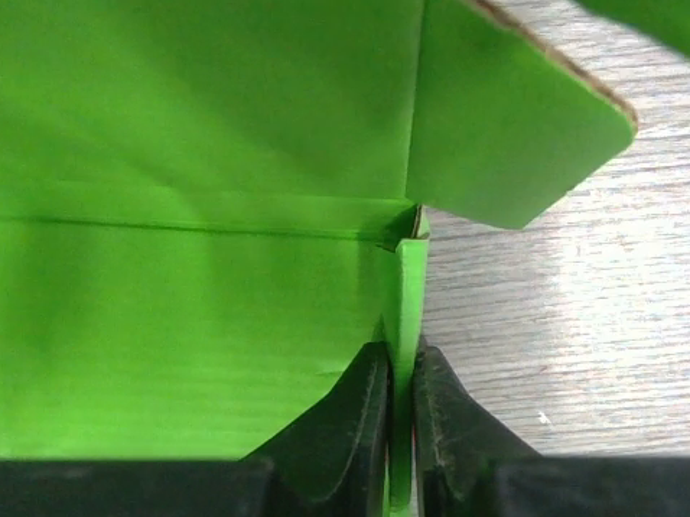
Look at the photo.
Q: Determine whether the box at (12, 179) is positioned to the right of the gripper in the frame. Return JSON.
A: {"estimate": false}
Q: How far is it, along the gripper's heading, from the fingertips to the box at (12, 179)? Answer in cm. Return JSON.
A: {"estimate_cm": 1}
